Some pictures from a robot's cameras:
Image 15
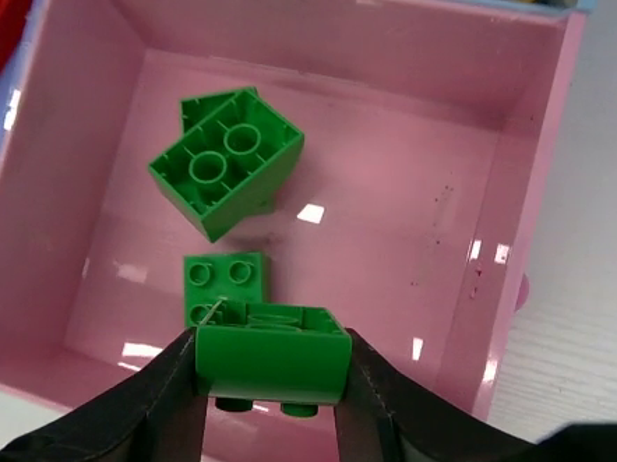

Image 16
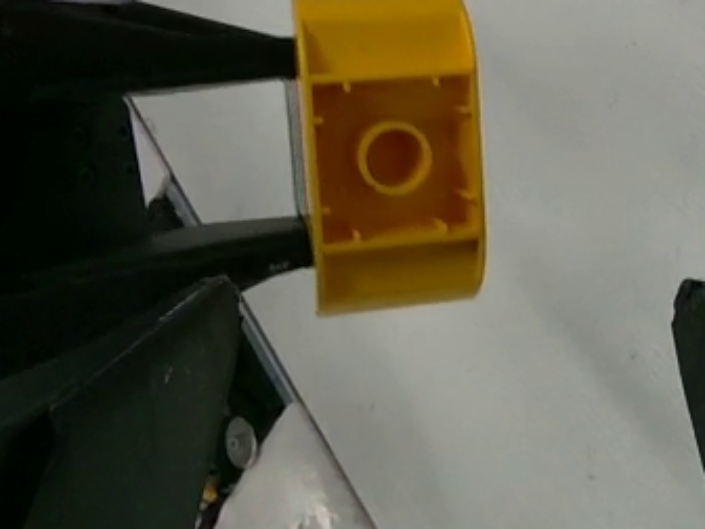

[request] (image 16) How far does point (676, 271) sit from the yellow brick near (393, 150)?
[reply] 19.6 cm
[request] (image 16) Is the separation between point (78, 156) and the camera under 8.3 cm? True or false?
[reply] false
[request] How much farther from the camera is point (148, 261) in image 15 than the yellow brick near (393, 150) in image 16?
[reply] 8.5 cm
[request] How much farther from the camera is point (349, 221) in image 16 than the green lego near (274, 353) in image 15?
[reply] 3.4 cm
